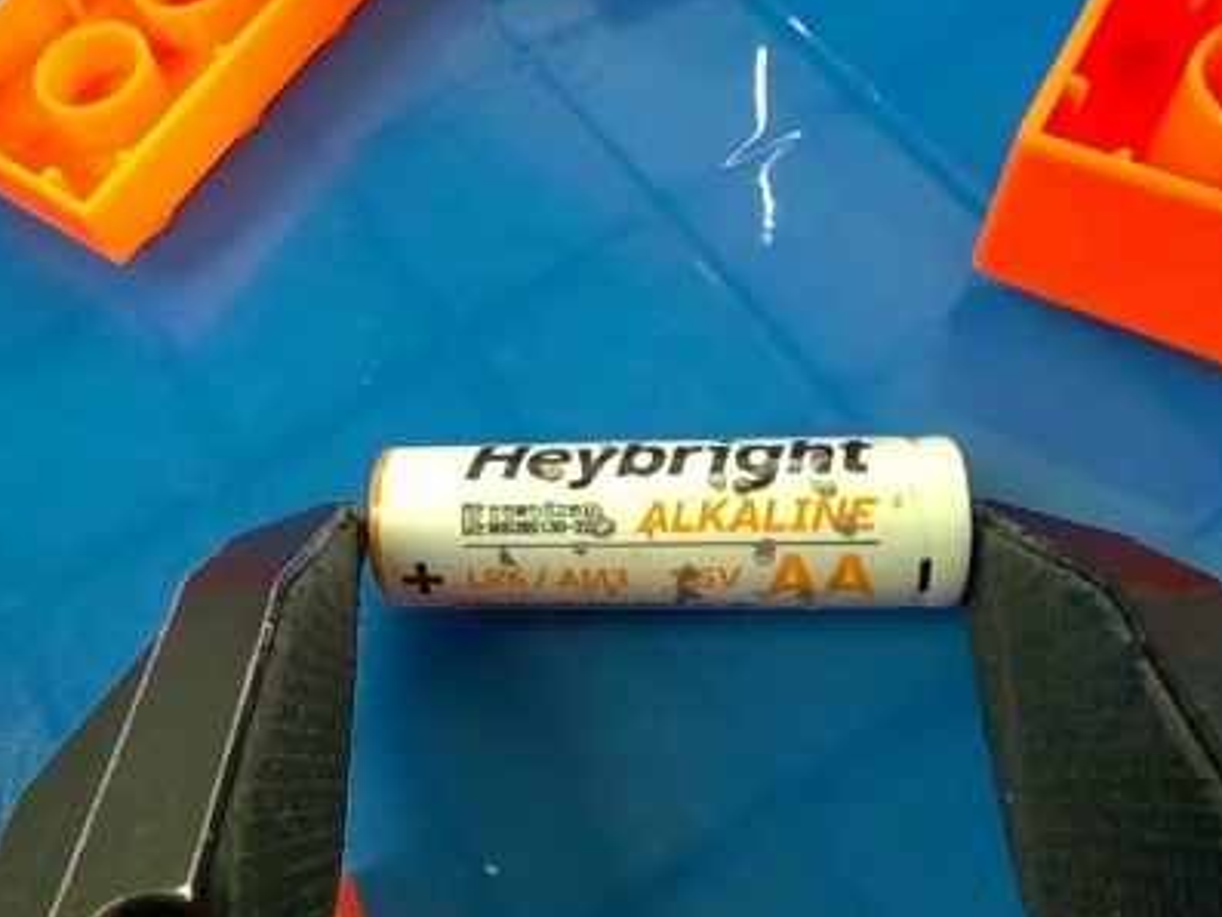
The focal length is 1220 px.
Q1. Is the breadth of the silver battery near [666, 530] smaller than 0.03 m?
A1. Yes.

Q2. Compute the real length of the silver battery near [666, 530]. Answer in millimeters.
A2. Around 48 mm.

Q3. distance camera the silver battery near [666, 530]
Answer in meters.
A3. Around 0.101 m.

